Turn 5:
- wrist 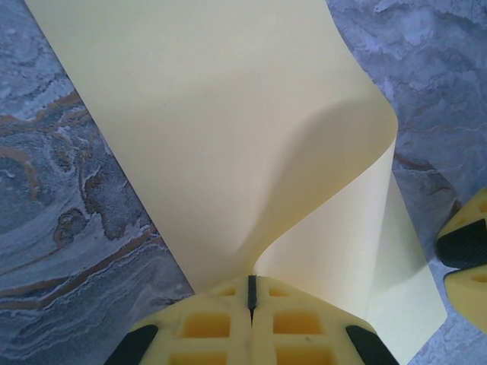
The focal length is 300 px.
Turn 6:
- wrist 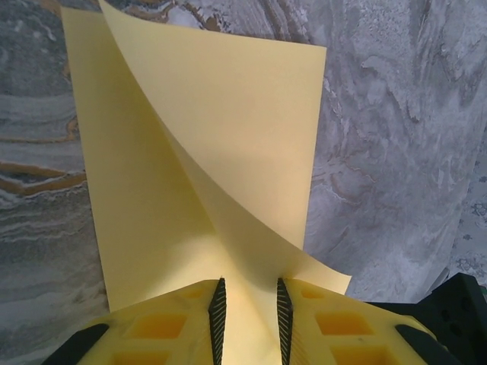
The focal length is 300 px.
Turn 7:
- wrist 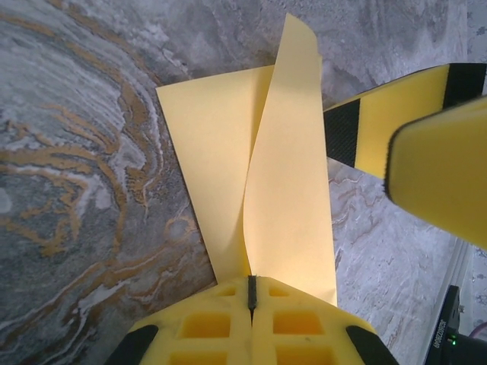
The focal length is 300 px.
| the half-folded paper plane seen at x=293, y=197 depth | 11.3 centimetres. |
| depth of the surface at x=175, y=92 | 7.9 centimetres. |
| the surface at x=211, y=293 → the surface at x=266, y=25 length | 9.0 centimetres. |
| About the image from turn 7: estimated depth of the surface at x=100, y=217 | 6.6 centimetres. |
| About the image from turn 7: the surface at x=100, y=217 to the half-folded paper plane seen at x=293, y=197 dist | 6.8 centimetres. |
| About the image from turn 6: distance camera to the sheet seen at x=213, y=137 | 9.9 centimetres. |
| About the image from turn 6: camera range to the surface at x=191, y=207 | 10.0 centimetres. |
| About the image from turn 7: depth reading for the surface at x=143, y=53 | 7.2 centimetres. |
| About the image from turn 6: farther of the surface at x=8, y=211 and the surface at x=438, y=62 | The surface at x=438, y=62. |
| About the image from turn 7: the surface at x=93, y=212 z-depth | 6.5 centimetres. |
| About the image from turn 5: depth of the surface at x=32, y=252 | 7.6 centimetres. |
